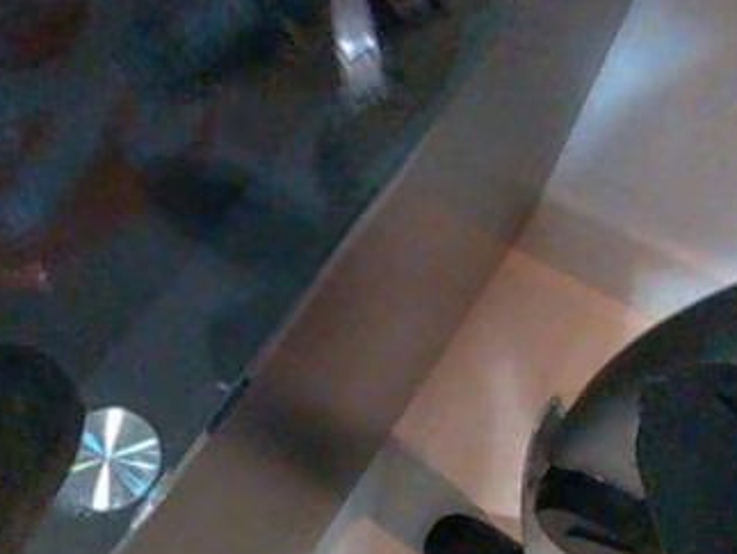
Q1. Which is more close to camera, the surface at (576,418) or the surface at (151,46)?
A1. The surface at (151,46)

Q2. Which is more close to camera, the surface at (213,390) or the surface at (254,128)?
A2. The surface at (213,390)

Q3. Which is more close to camera, the surface at (674,548) or the surface at (5,226)?
A3. The surface at (674,548)

Q4. The surface at (674,548) and the surface at (151,46): distance?
A4. Approx. 24.2 centimetres

Q5. At what distance from the camera does the surface at (441,151) appear?
A5. Approx. 31.4 centimetres

